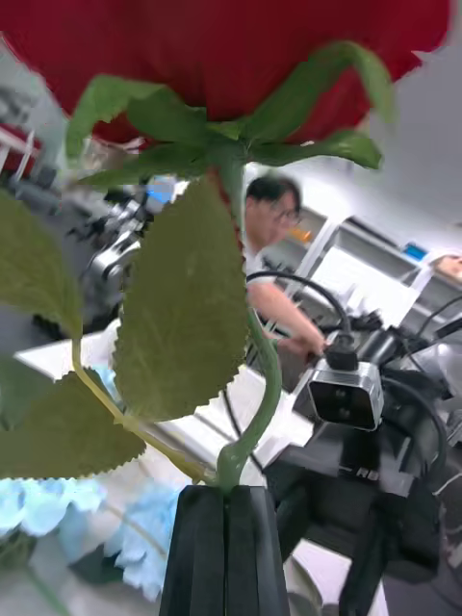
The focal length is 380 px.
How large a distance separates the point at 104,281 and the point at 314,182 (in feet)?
12.56

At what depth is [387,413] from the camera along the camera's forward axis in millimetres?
292

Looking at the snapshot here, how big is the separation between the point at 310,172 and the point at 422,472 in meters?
5.41

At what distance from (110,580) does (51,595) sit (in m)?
0.06

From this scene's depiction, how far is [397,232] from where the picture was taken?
4.97 m

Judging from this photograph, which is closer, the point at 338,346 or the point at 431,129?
the point at 338,346

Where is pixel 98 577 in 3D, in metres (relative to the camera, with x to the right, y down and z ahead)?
(-0.134, 0.276, 0.383)

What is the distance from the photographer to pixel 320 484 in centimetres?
24.8

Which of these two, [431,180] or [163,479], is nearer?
[163,479]

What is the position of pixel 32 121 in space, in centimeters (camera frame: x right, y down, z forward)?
(-267.7, -254.6, 508.8)

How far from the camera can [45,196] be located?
512.7 centimetres

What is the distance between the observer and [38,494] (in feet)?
1.05

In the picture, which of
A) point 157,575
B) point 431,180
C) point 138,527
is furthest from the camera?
point 431,180

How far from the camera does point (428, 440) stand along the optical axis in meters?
0.29

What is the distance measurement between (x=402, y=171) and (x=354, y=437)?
471.1cm

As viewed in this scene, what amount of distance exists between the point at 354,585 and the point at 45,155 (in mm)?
6356

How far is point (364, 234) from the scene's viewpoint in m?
4.88

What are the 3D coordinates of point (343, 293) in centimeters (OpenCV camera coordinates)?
(91.4, -12.2, 302.0)

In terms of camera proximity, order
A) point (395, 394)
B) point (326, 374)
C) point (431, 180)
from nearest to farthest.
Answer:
point (326, 374), point (395, 394), point (431, 180)

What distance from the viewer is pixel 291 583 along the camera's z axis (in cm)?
50.4

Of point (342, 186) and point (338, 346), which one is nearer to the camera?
point (338, 346)

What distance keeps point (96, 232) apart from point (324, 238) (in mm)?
3482

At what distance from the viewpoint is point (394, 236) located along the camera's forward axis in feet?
16.71
